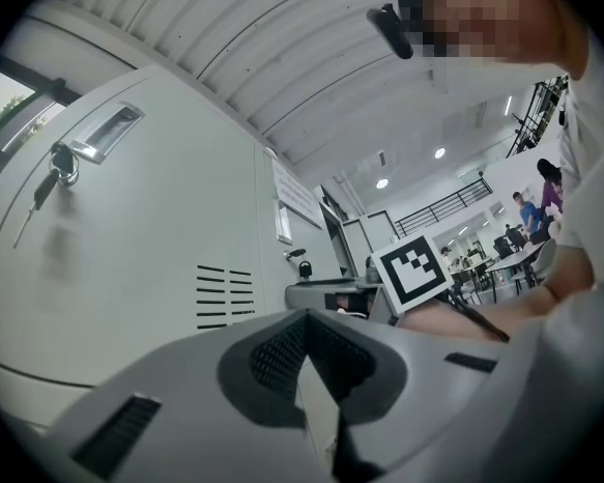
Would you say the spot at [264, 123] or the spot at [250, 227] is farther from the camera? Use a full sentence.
Measured from the camera, the farther of the spot at [264, 123] and the spot at [250, 227] is the spot at [264, 123].
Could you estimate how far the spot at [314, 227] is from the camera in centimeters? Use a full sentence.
The range from the camera to the spot at [314, 227] is 42.6 cm.
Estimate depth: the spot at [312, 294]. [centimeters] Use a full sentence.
Relative to the camera, the spot at [312, 294] sits at a depth of 18.1 cm.
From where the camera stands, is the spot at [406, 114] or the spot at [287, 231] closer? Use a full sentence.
Between the spot at [406, 114] and the spot at [287, 231], the one closer to the camera is the spot at [287, 231].
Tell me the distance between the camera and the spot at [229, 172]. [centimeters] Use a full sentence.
Looking through the camera, the spot at [229, 172] is about 21.9 cm away.
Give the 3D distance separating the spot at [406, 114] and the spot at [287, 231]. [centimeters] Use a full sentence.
A string stretched from the spot at [406, 114] to the spot at [287, 231] would measure 178.1 cm.
